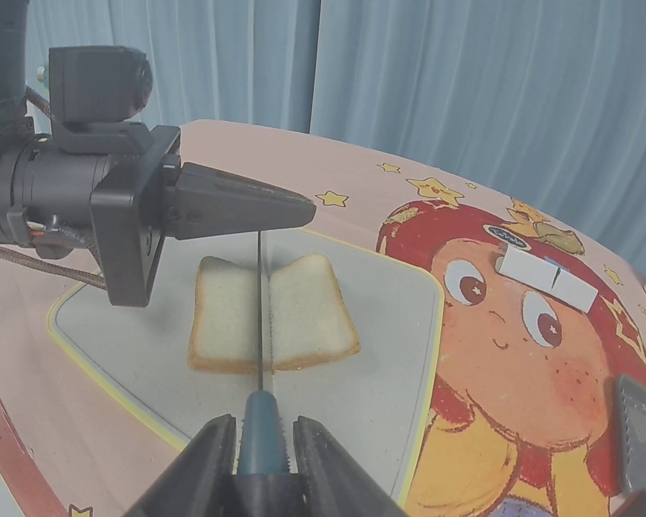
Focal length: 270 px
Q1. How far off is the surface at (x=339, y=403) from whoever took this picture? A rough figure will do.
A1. 138 mm

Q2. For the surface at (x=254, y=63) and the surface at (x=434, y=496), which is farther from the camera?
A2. The surface at (x=254, y=63)

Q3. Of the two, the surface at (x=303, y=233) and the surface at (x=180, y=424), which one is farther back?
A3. The surface at (x=303, y=233)

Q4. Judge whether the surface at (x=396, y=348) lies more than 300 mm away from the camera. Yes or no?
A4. No

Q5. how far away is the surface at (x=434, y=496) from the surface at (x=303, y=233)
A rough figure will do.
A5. 216 mm

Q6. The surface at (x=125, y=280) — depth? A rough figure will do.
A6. 84 mm

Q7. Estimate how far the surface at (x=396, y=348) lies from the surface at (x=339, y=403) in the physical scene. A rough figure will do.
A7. 54 mm

